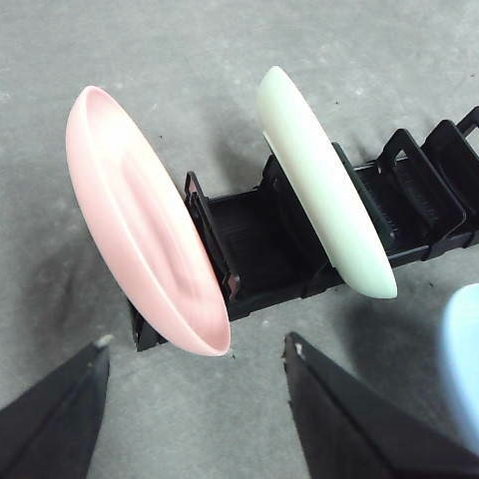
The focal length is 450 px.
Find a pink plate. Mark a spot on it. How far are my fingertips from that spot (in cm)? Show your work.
Where the fingertips would meet: at (201, 348), depth ≈ 12.3 cm
Pink plate: at (147, 225), depth ≈ 36.8 cm
Forward = object depth - fingertip depth = 36.8 - 12.3 = 24.5 cm
Right of the fingertips ≈ -4.3 cm
Down from the fingertips ≈ -4.2 cm
Total distance = √(forward² + right² + down²) = √(24.5² + (-4.3)² + (-4.2)²) = 25.2 cm
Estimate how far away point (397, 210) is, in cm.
47.2
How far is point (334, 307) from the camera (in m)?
0.42
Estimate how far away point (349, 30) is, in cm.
62.5
